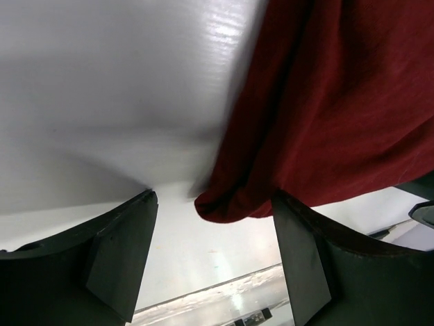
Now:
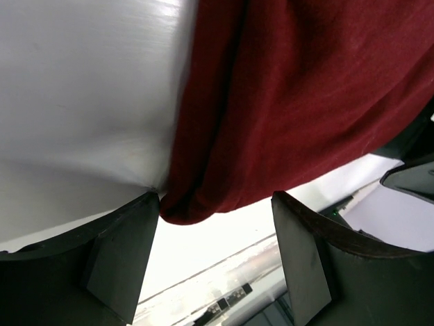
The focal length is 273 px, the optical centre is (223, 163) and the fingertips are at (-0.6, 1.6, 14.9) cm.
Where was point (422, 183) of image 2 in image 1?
out of view
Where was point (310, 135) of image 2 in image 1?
[346, 153]
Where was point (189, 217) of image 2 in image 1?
[227, 215]
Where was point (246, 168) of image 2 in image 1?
[283, 176]
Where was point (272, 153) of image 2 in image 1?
[308, 166]
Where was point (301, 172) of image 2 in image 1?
[334, 188]
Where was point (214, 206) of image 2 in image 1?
[252, 207]
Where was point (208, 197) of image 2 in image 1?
[250, 196]
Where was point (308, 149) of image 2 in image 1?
[344, 166]
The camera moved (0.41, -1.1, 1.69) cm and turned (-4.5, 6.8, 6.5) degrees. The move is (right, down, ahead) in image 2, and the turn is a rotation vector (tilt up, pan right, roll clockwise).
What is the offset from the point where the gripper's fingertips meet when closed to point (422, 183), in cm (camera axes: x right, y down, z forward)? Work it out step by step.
Match in image 1: out of view, so can't triangulate
Depth ~ 21.9 cm
Right of the camera ~ 16.2 cm
Down from the camera ~ 1.6 cm
Offset = (right, down, depth) - fingertips = (16.2, 1.6, 21.9) - (-0.6, 1.6, 14.9) = (16.8, 0.0, 7.0) cm
Is that point where the fingertips would close? no
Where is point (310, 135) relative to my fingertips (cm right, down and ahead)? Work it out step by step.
Match in image 1: (346, 153)
Lens distortion: small
Without the rotation = (346, 153) rotated by (4.5, -6.8, -6.5) degrees = (307, 121)
Parallax in y = 121 - 135 = -14 px
Pixels from centre = 121 - 163 = -42 px
Depth = (focal length * move down - pixels from centre * move ahead) / parallax = (273 * (-1.1) - (-42) * 1.69) / (-14) = (-300.3 - (-70.98)) / (-14) = -229.32 / (-14) = 16.4 cm
Right of the camera = (x - centre x) * depth / focal length = (310 - 223) * 16.4 / 273 = 5.2 cm
Down from the camera = (y - centre y) * depth / focal length = (135 - 163) * 16.4 / 273 = -1.7 cm
Offset = (right, down, depth) - fingertips = (5.2, -1.7, 16.4) - (-0.6, 1.6, 14.9) = (5.8, -3.3, 1.5) cm
Is that point where the fingertips would close? no
